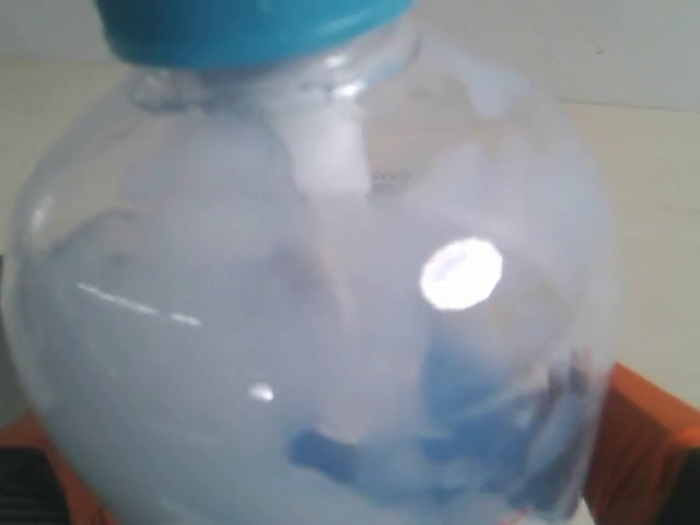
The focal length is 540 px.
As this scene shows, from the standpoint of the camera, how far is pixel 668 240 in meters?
0.309

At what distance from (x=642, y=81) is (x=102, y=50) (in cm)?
60.5

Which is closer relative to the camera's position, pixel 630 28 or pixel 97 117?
pixel 630 28

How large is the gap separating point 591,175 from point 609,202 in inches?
1.55

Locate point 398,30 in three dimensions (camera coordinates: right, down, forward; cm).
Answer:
(4.5, -19.1, 48.9)

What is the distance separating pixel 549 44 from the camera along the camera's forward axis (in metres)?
0.443

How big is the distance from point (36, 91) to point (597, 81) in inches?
23.97

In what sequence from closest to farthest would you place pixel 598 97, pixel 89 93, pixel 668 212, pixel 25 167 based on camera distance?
pixel 668 212 < pixel 598 97 < pixel 25 167 < pixel 89 93

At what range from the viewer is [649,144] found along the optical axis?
1.274 feet

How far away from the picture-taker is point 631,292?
0.281 metres

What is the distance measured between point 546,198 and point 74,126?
1.485 ft

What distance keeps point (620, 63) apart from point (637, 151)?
8.9cm

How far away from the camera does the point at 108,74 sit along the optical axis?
2.165ft

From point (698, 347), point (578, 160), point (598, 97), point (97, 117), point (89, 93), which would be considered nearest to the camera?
point (698, 347)

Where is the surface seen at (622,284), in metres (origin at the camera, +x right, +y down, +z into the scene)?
(0.144, 0.023, 0.286)

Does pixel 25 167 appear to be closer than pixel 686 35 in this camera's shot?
No

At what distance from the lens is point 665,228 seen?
31.6 centimetres

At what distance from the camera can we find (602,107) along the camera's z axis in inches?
17.28

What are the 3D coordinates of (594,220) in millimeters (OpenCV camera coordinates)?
(156, -13, 345)

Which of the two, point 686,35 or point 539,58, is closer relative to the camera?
point 686,35

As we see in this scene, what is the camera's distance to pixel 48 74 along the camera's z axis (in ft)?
2.257

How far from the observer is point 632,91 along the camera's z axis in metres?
0.437

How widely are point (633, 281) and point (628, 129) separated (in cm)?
17.1
